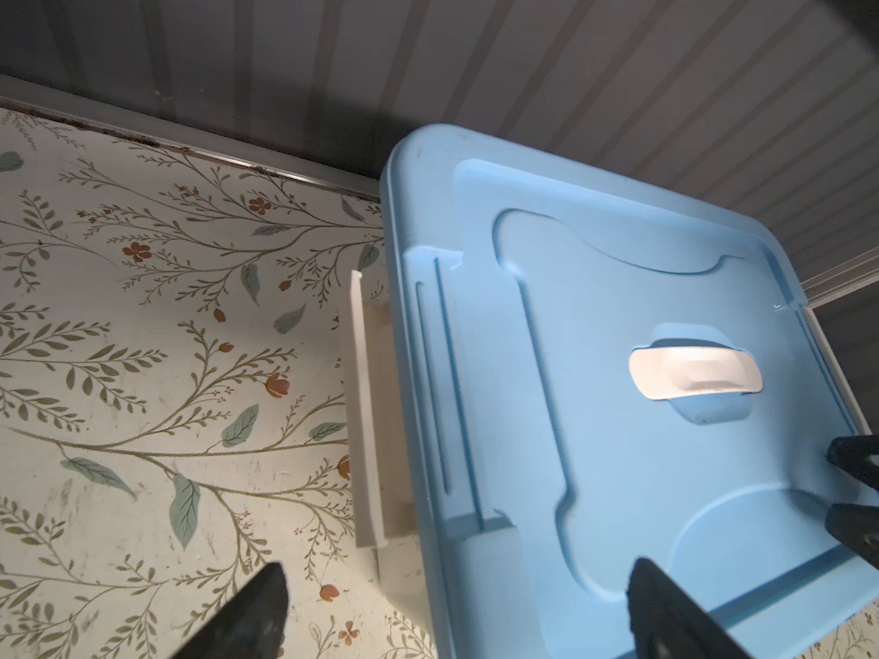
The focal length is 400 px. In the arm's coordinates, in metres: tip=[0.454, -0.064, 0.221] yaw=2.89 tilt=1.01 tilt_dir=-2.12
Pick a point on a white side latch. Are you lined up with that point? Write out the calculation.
White side latch: at (370, 411)
Going straight down, the gripper lands at: (318, 581)
Gap right in the image ≈ -0.012 m, ignoring height (the point only appears right of the landing spot because of the viewpoint)
Gap up in the image ≈ 0.053 m
Image right, in the arm's axes = (cos(yaw), sin(yaw)) = (cos(2.89), sin(2.89)) = (-0.969, 0.249)
Image up, in the arm's axes = (-sin(yaw), cos(yaw)) = (-0.249, -0.969)
Move = gap right * image right + gap up * image up = -0.012 * (-0.969, 0.249) + 0.053 * (-0.249, -0.969) = (-0.002, -0.054) m
New position = tip + move = (0.454, -0.064) + (-0.002, -0.054) = (0.452, -0.118) m
Distance to move = sqrt((-0.002)^2 + (-0.054)^2) = 0.054 m
Lined up (within 0.02 m)? 0.054 >= 0.02, so no
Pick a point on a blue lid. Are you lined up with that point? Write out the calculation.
Blue lid: at (597, 480)
Going straight down, the gripper lands at: (318, 581)
Gap right in the image ≈ 0.074 m
Gap up in the image ≈ 0.033 m
Image right, in the arm's axes = (cos(yaw), sin(yaw)) = (cos(2.89), sin(2.89)) = (-0.969, 0.249)
Image up, in the arm's axes = (-sin(yaw), cos(yaw)) = (-0.249, -0.969)
Move = gap right * image right + gap up * image up = 0.074 * (-0.969, 0.249) + 0.033 * (-0.249, -0.969) = (-0.080, -0.014) m
New position = tip + move = (0.454, -0.064) + (-0.080, -0.014) = (0.374, -0.078) m
Distance to move = sqrt((-0.080)^2 + (-0.014)^2) = 0.081 m
Lined up (within 0.02 m)? 0.081 >= 0.02, so no
